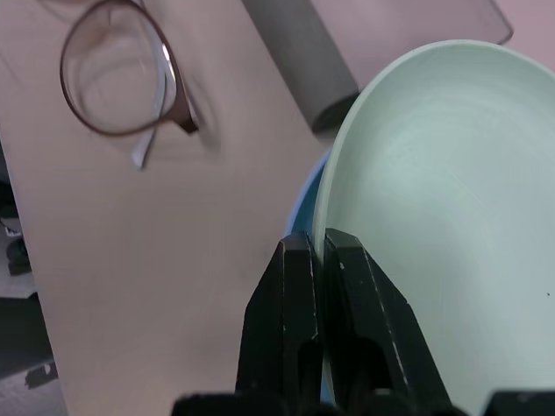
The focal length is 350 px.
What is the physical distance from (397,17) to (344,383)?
0.752 ft

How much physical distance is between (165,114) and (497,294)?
0.164 m

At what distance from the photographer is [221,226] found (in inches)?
6.04

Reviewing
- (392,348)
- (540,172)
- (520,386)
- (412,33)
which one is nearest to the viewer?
(392,348)

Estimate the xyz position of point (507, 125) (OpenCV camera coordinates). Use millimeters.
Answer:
(104, -37, 157)

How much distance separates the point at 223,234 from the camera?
0.153 m

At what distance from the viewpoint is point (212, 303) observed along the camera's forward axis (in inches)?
5.61

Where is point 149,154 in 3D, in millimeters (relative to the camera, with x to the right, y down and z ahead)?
(-58, -24, 155)

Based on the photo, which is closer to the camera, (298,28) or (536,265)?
(536,265)

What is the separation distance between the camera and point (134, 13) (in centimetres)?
17.2

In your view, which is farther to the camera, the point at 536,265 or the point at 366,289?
the point at 536,265

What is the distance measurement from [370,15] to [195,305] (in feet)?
0.655

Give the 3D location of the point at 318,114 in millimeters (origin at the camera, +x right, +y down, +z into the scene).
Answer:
(19, -43, 160)

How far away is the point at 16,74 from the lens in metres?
0.148

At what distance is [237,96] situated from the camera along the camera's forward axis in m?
0.175

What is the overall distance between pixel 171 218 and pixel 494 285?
13.7cm

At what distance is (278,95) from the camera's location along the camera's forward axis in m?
0.179

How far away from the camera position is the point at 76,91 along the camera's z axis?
15.4 centimetres

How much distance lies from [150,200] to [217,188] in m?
0.030

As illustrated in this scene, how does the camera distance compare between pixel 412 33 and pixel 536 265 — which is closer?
pixel 536 265

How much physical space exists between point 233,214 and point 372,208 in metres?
0.062

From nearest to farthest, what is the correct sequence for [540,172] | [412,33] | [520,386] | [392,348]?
1. [392,348]
2. [520,386]
3. [540,172]
4. [412,33]

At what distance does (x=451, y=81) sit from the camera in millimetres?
142
